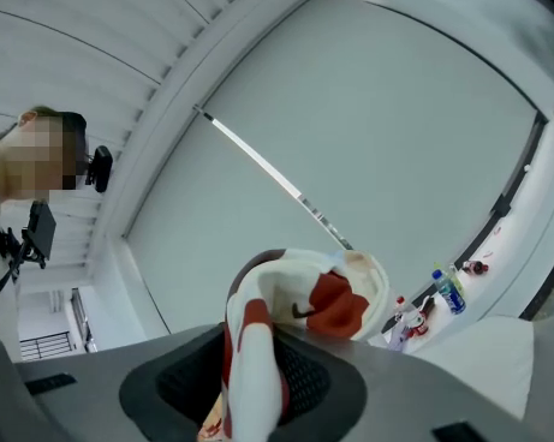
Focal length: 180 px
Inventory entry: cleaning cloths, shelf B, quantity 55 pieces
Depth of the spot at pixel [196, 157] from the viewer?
1.66 m
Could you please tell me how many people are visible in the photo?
One person
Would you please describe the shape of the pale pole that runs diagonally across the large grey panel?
It is long, thin and straight.
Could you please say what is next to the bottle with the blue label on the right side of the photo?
Other bottles are next to the bottle with the blue label.
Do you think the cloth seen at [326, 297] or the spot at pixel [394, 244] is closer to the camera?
The cloth seen at [326, 297]
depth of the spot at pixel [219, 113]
1.61 m
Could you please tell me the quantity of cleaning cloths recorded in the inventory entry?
55 pieces
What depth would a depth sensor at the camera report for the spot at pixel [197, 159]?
1.65 m
